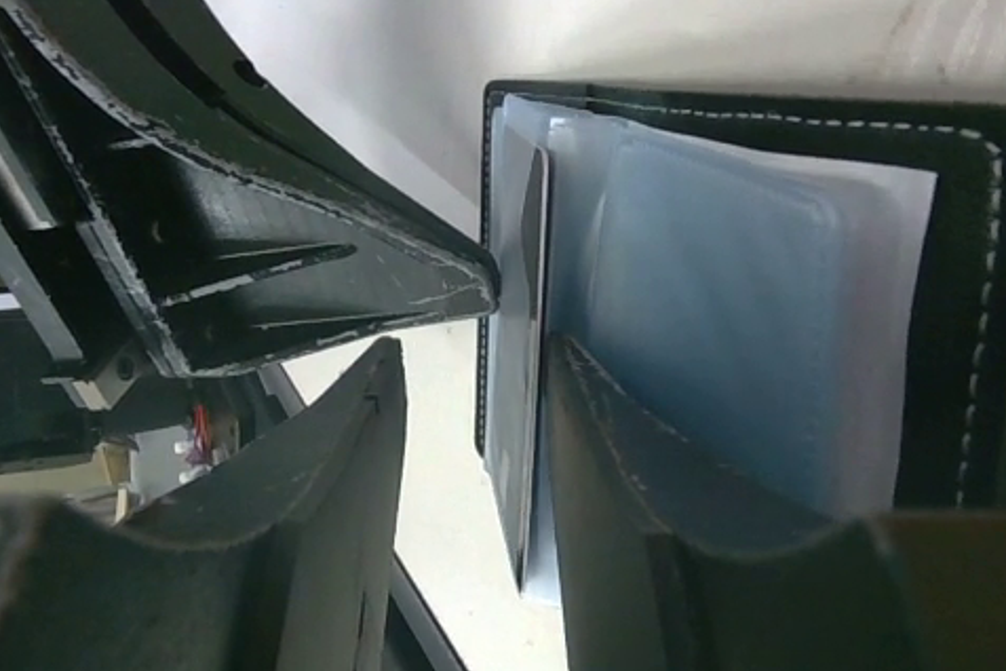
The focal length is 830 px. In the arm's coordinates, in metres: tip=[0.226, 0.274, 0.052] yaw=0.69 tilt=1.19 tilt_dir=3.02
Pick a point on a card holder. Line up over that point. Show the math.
Card holder: at (994, 155)
Spot straight below the gripper: (584, 336)
Offset right in the picture: about 0.066 m
Offset up in the picture: about 0.036 m
Picture right, in the arm's axes = (cos(yaw), sin(yaw)) = (cos(0.69), sin(0.69)) = (0.771, 0.637)
Picture up, in the arm's axes = (-sin(yaw), cos(yaw)) = (-0.637, 0.771)
Move = offset right * picture right + offset up * picture up = 0.066 * (0.771, 0.637) + 0.036 * (-0.637, 0.771) = (0.028, 0.070) m
Target = tip + move = (0.226, 0.274) + (0.028, 0.070) = (0.254, 0.344) m
Distance to move = sqrt(0.028^2 + 0.070^2) = 0.075 m
Lined up before the move (within 0.02 m)? 0.075 >= 0.02, so no
